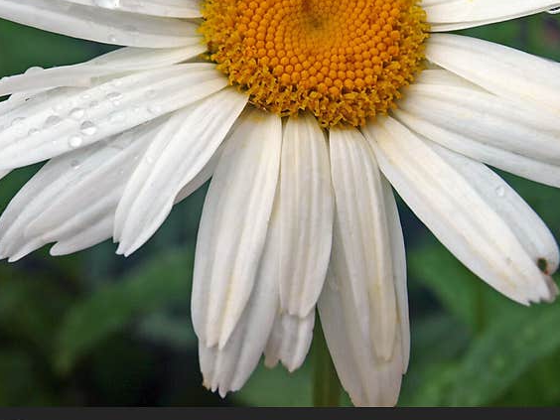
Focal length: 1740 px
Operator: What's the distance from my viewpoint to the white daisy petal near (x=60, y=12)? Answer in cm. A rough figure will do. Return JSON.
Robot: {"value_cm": 20}
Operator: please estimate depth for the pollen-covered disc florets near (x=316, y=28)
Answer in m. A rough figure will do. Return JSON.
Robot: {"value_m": 0.21}
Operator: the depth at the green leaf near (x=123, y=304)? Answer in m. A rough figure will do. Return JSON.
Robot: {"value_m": 0.27}
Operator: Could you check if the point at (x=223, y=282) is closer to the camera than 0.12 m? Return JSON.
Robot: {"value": false}
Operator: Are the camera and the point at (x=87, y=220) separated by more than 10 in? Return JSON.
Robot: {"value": false}
